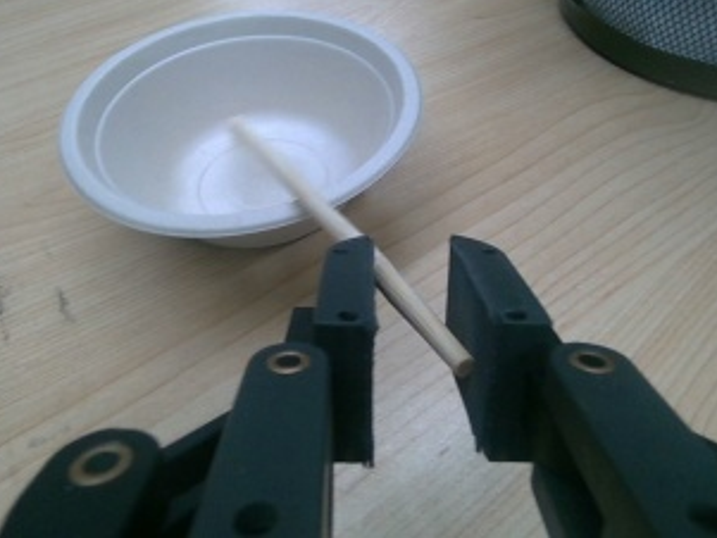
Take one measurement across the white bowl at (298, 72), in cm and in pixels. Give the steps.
Actual size ≈ 12.2 cm
Edges: (63, 129), (415, 129)
Size in the image = 415 − 63 = 352 px
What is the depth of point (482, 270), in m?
0.09
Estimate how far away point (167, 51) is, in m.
0.21
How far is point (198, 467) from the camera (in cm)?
6.7
